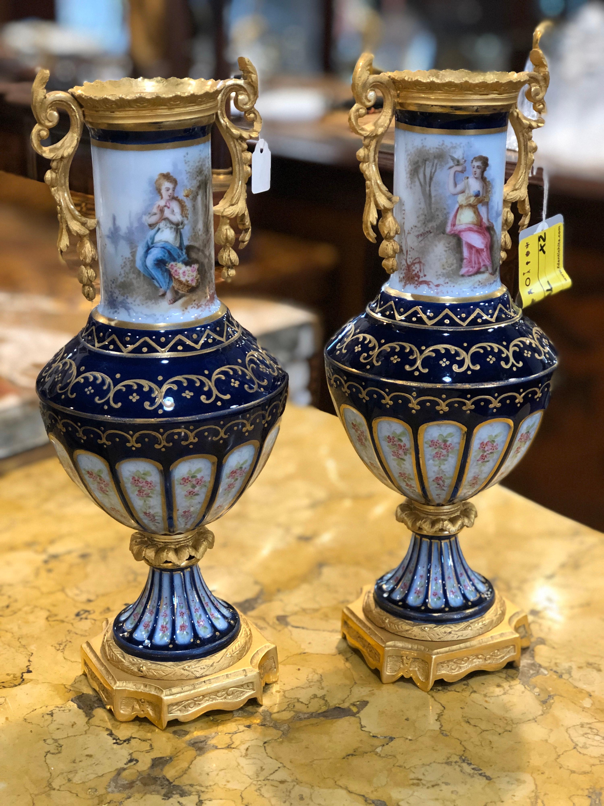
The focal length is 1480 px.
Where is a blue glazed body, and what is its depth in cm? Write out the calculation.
Position in the image: (158, 437)
Endpoints: (155, 328), (180, 659)
Size in the image = √((180 − 155)² + (659 − 328)²) = 332 px
Actual size ≈ 20.8 cm
Distance from the camera = focal length × actual size ÷ size in the image = 1480 × 20.8 ÷ 332 = 92.7 cm
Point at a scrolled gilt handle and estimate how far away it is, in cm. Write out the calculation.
Position in the image: (525, 141)
Endpoints: (503, 260), (544, 22)
Size in the image = √((544 − 503)² + (260 − 22)²) = 242 px
Actual size ≈ 16.1 cm
Distance from the camera = focal length × actual size ÷ size in the image = 1480 × 16.1 ÷ 242 = 98.5 cm
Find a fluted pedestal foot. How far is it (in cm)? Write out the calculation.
Position in the image: (180, 678)
Endpoints: (91, 684), (278, 673)
Size in the image = √((278 − 91)² + (684 − 673)²) = 187 px
Actual size ≈ 12.5 cm
Distance from the camera = focal length × actual size ÷ size in the image = 1480 × 12.5 ÷ 187 = 98.9 cm
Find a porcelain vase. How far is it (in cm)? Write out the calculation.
Position in the image: (163, 378)
Endpoints: (143, 83), (182, 717)
Size in the image = √((182 − 143)² + (717 − 83)²) = 635 px
Actual size ≈ 39.7 cm
Distance from the camera = focal length × actual size ÷ size in the image = 1480 × 39.7 ÷ 635 = 92.5 cm
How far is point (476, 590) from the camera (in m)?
1.058
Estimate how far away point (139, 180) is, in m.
0.903
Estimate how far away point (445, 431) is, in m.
0.958
